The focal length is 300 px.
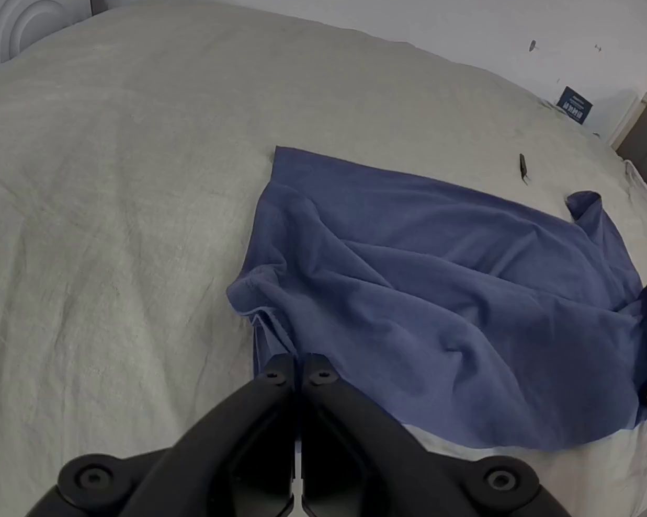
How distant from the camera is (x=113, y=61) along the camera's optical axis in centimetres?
33.5

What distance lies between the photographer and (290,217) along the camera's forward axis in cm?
24.3

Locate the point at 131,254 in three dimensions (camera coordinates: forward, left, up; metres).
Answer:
(0.198, 0.149, 0.000)

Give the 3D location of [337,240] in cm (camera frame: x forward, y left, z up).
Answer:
(23.1, -1.1, 1.4)

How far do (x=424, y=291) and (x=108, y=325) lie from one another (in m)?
0.241

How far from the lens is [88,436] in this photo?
128 millimetres

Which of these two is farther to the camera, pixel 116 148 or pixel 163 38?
pixel 163 38

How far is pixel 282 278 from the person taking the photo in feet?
0.700

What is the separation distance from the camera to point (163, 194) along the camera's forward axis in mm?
233

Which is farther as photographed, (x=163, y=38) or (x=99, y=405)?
(x=163, y=38)

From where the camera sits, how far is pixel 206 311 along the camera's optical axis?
0.195m

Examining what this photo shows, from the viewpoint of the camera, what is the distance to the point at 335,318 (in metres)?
0.203

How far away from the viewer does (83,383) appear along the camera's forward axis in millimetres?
144

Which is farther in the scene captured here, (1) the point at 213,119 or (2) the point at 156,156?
(1) the point at 213,119

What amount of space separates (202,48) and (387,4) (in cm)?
64.2

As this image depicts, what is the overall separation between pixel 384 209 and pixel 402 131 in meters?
0.167

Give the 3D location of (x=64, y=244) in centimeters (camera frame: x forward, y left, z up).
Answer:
(18.4, 21.4, 0.6)

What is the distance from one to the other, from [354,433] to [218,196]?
0.744 feet

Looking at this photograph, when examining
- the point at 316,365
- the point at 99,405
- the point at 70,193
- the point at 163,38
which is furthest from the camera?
the point at 163,38

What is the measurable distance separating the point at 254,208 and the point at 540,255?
329mm

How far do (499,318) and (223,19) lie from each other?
0.816 meters

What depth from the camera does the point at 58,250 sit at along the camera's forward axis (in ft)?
0.589

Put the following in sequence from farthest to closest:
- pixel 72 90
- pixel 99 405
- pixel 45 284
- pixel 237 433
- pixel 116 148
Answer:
pixel 72 90 > pixel 116 148 > pixel 45 284 > pixel 99 405 > pixel 237 433
